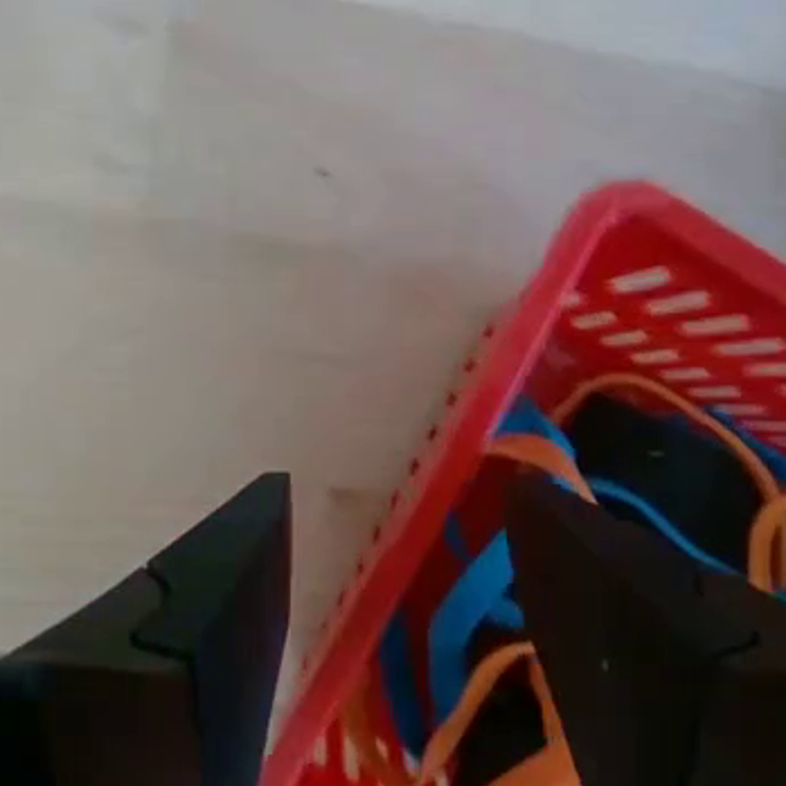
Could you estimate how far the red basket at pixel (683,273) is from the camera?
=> The red basket at pixel (683,273) sits about 10.0 centimeters away.
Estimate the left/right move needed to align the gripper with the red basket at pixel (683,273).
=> 3.6 centimeters to the right to line up with the red basket at pixel (683,273).
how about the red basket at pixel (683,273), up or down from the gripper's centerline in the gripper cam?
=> That's a move up.
